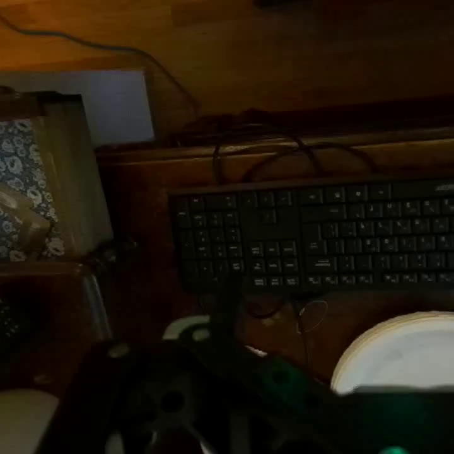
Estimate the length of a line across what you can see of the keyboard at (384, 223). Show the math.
Real size ≈ 12.4 cm
Edges: (381, 175), (388, 288)
Size in the image = √((388 - 381)² + (288 - 175)²) = 113 px
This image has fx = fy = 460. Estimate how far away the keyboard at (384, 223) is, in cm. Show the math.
Depth = focal length × real size / size in the image = 460 × 12.4 / 113 = 50.5 cm
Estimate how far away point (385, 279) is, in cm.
50.2
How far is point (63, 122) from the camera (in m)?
0.496
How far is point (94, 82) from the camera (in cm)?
123.2
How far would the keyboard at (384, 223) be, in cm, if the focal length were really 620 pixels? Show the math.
Depth = focal length × real size / size in the image = 620 × 12.4 / 113 = 68.0 cm
